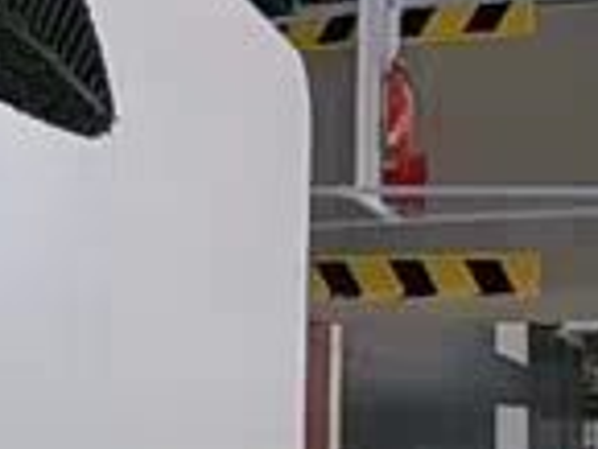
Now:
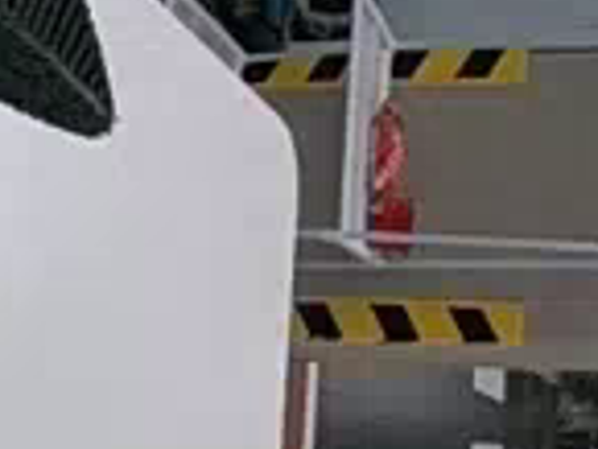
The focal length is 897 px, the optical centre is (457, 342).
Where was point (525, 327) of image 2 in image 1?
[542, 277]
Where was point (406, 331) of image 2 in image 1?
[424, 286]
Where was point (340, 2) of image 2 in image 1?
out of view
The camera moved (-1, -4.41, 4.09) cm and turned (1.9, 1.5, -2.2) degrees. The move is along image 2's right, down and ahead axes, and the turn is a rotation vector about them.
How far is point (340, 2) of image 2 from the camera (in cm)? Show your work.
Same point in image 1: out of view, so can't triangulate
Depth ≈ 229.4 cm
